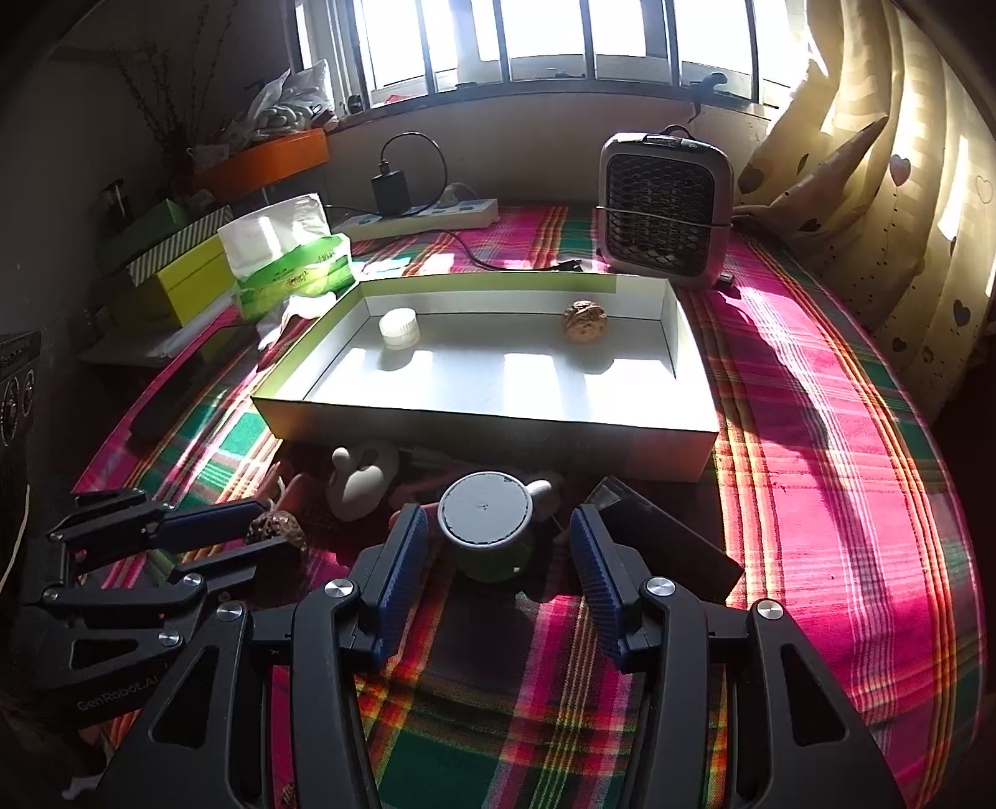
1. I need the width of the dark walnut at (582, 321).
roughly 2.9 cm
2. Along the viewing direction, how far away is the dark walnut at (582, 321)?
roughly 23.3 cm
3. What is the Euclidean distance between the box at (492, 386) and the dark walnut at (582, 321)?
roughly 7.1 cm
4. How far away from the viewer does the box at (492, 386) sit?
roughly 22.6 cm
